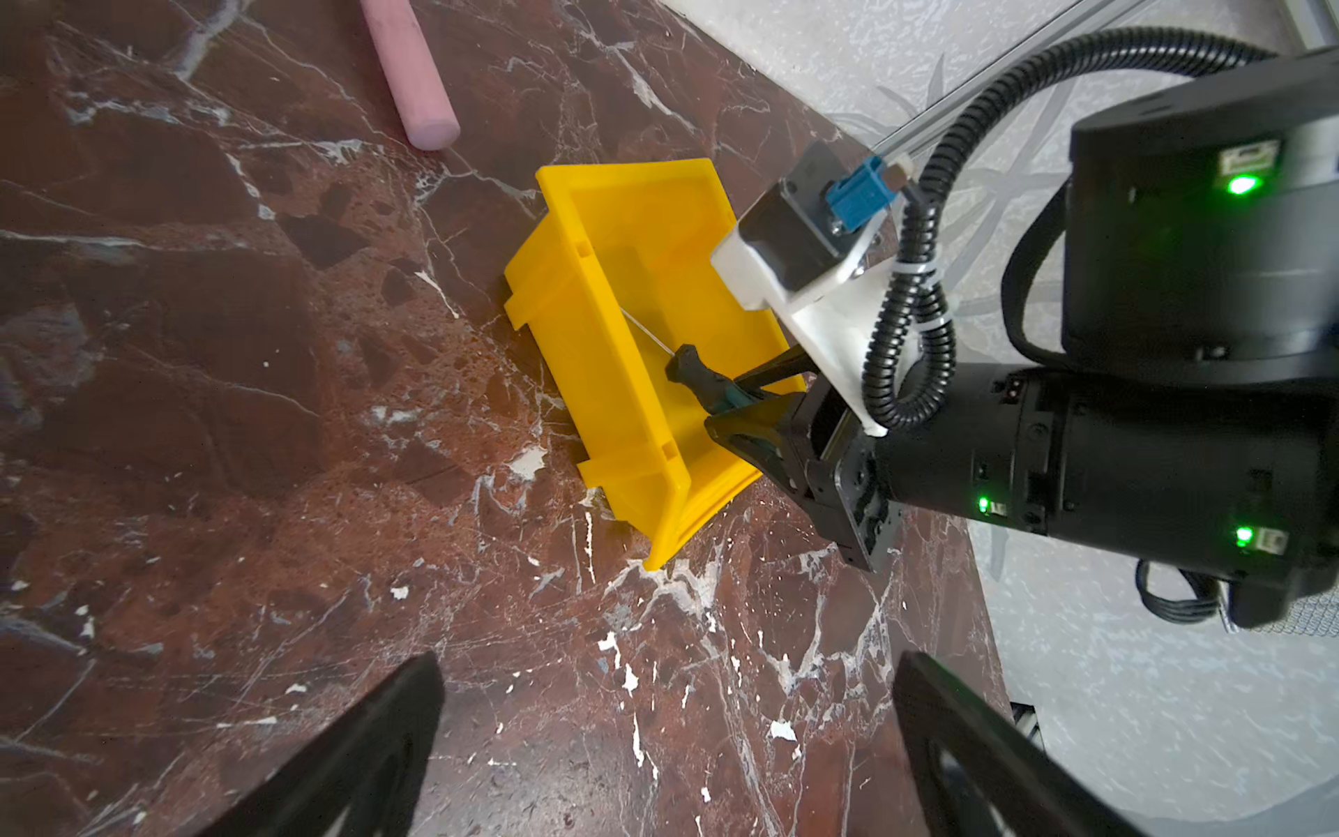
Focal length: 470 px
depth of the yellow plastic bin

0.282 m

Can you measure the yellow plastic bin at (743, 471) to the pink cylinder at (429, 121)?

0.239 m

